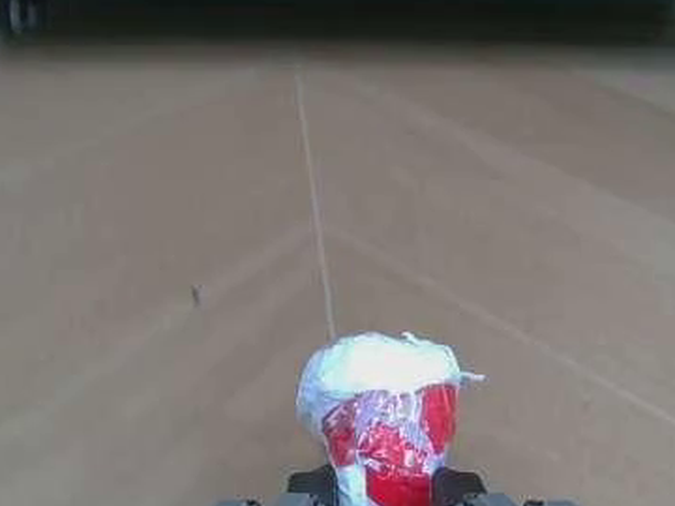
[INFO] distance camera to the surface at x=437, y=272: 37.1cm.
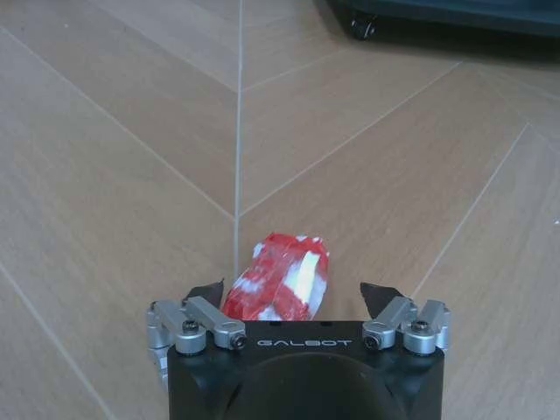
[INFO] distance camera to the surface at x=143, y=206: 26.9cm.
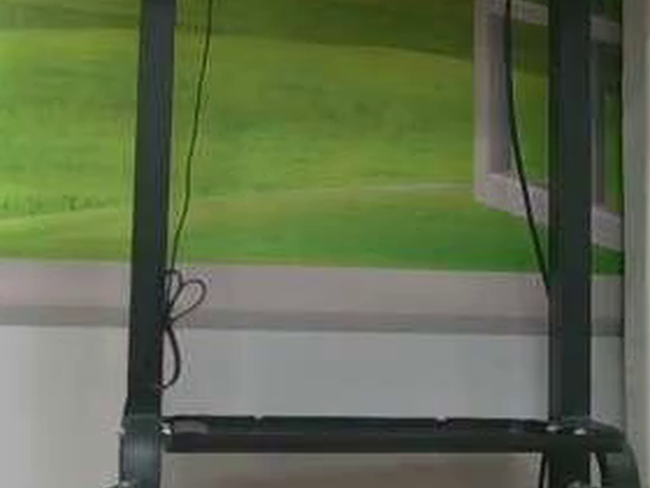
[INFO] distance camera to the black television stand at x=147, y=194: 102.1cm.
